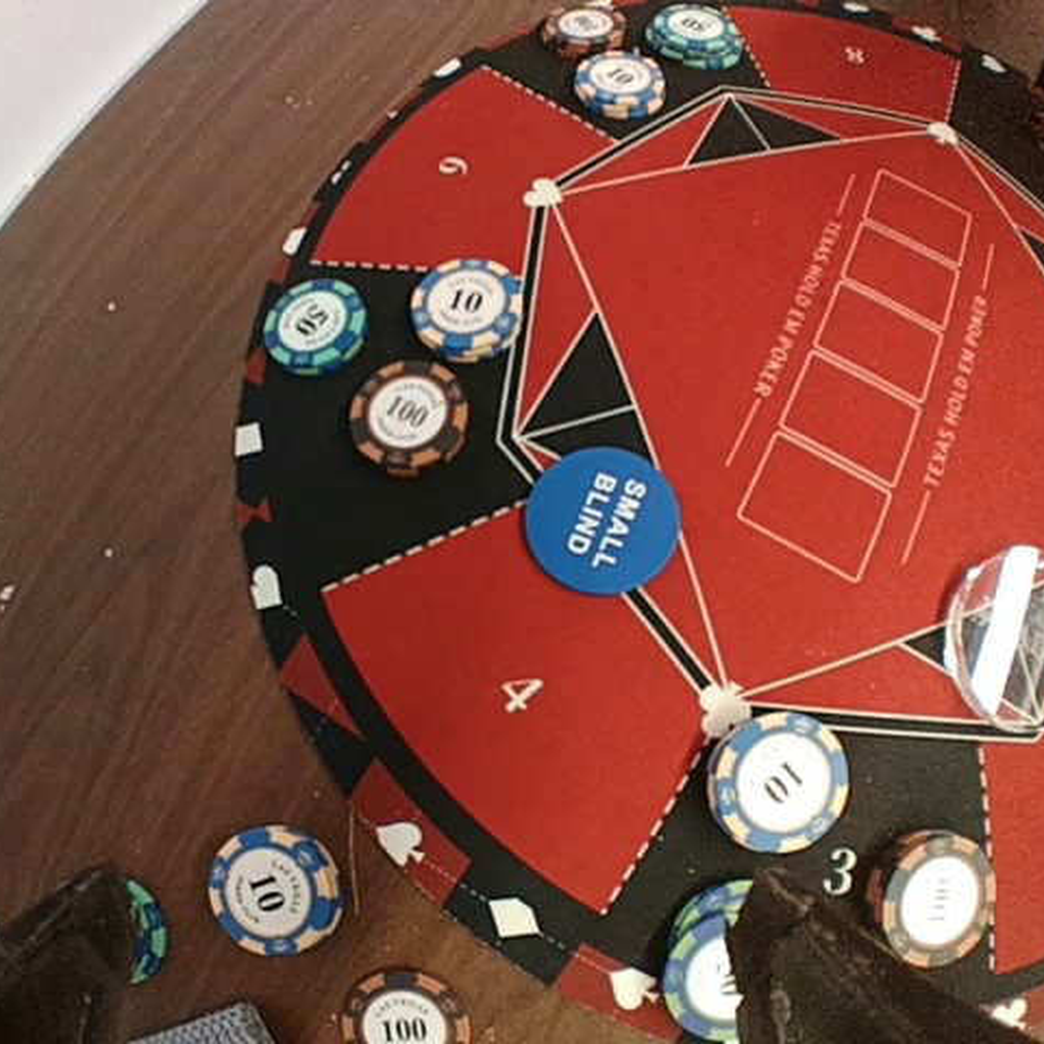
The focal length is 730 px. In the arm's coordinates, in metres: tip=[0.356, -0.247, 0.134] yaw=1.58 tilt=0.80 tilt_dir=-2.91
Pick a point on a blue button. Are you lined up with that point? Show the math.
Blue button: pixel (601, 512)
Going straight down, the gripper lands at: (517, 858)
Offset right in the picture ≈ 0.029 m
Offset up in the picture ≈ 0.104 m
Picture right, in the arm's axes = (cos(yaw), sin(yaw)) = (cos(1.58), sin(1.58)) = (-0.009, 1.000)
Picture up, in the arm's axes = (-sin(yaw), cos(yaw)) = (-1.000, -0.009)
Move = offset right × picture right + offset up × picture up = 0.029 × (-0.009, 1.000) + 0.104 × (-1.000, -0.009) = (-0.104, 0.028) m
New position = tip + move = (0.356, -0.247) + (-0.104, 0.028) = (0.252, -0.219) m
Distance to move = √((-0.104)² + 0.028²) = 0.108 m
Lined up (within 0.02 m)? 0.108 ≥ 0.02, so no
